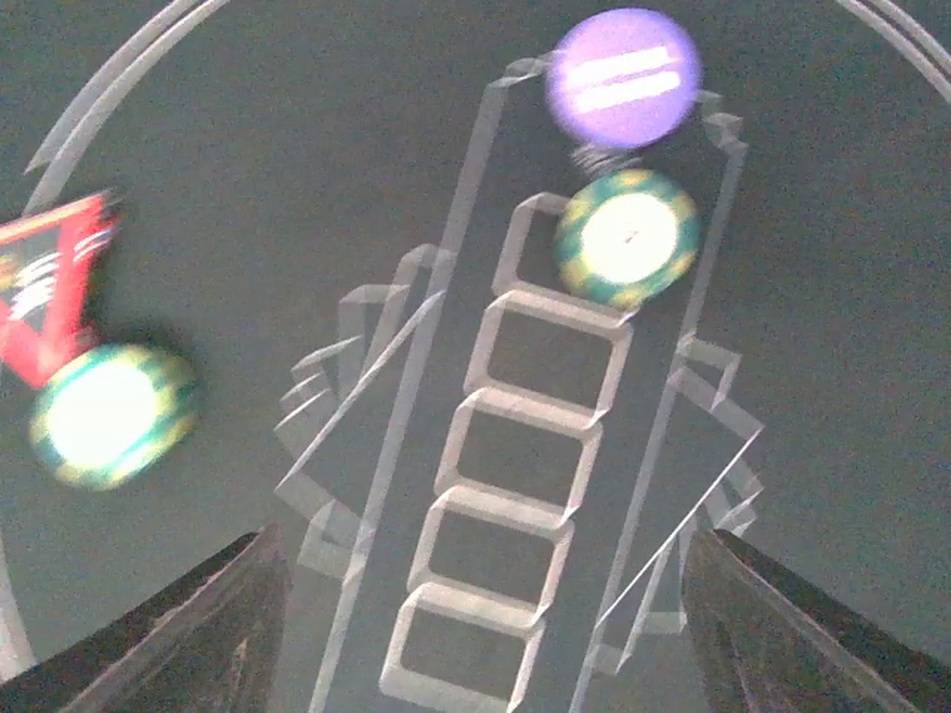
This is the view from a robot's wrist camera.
Query: If the blue disc slid sideways at a constant speed, which way, right or left, would get it out of the photo later?
Result: left
Query: As the camera sees it, are both 'the gripper isn't right of the blue disc' and 'the blue disc isn't left of the gripper' true?
Result: yes
